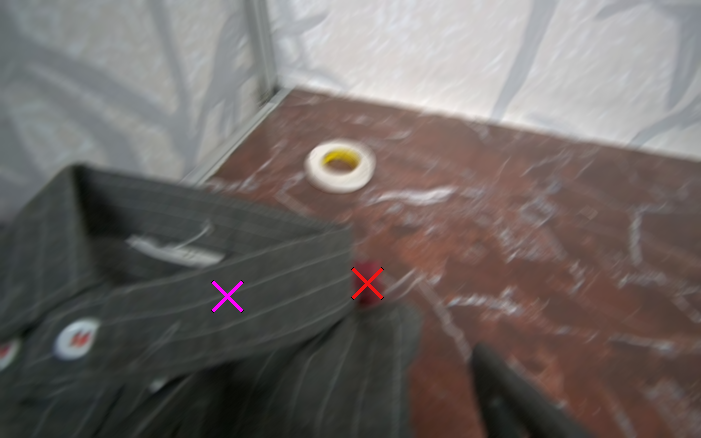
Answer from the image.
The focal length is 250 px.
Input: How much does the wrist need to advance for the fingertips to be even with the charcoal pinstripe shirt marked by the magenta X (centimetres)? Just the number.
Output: 0.8
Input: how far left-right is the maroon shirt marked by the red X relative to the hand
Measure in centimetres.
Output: right 1.3
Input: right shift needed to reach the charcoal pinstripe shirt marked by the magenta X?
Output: no
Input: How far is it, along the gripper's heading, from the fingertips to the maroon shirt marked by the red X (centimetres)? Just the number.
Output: 5.8
